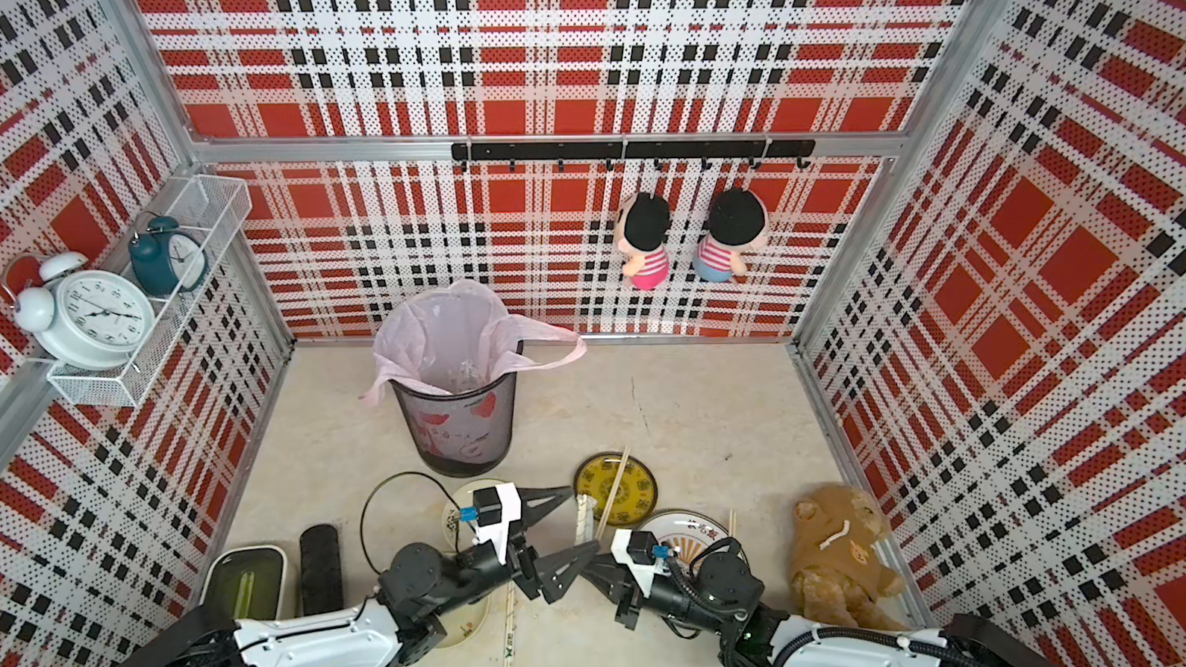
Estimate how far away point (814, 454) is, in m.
1.042
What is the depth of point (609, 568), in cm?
70.7
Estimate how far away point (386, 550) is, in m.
0.931
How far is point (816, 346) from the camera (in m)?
1.233
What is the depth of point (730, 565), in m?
0.622
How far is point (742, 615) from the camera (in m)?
0.611
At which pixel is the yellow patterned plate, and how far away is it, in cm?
(636, 498), 98.3 cm
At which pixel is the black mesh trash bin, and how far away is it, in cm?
(456, 433), 88.8 cm
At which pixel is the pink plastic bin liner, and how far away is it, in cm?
(460, 336), 96.0 cm
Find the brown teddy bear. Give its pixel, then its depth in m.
(838, 575), 0.796 m
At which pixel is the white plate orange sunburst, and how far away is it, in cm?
(686, 532), 93.4 cm
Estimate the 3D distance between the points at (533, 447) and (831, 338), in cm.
69.6
